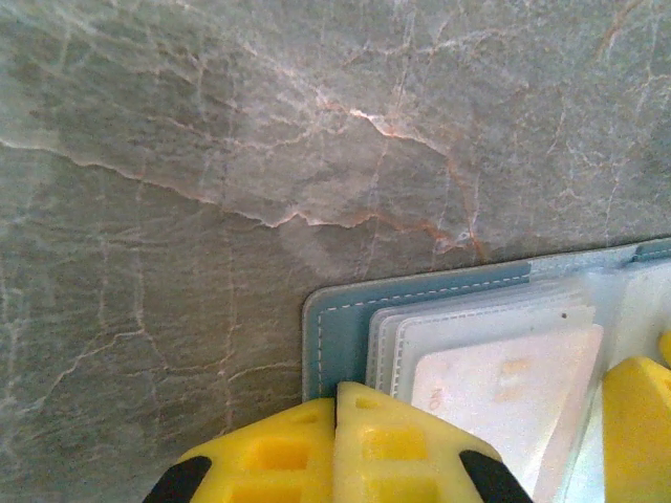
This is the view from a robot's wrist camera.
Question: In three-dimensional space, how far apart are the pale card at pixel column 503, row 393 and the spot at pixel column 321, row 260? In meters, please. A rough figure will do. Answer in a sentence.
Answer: Measured point to point, the pale card at pixel column 503, row 393 and the spot at pixel column 321, row 260 are 0.06 meters apart.

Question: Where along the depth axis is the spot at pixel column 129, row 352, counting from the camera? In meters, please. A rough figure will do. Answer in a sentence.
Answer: The camera is separated from the spot at pixel column 129, row 352 by 0.07 meters.

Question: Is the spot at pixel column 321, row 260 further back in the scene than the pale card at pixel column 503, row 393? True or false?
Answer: False

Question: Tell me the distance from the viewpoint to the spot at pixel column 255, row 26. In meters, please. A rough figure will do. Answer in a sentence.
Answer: In this image, the depth of the spot at pixel column 255, row 26 is roughly 0.07 meters.

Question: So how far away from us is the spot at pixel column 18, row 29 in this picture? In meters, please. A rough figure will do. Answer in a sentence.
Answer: The depth of the spot at pixel column 18, row 29 is 0.05 meters.

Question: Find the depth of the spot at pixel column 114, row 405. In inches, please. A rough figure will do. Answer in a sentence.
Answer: From where the picture was taken, the spot at pixel column 114, row 405 is about 3 inches away.

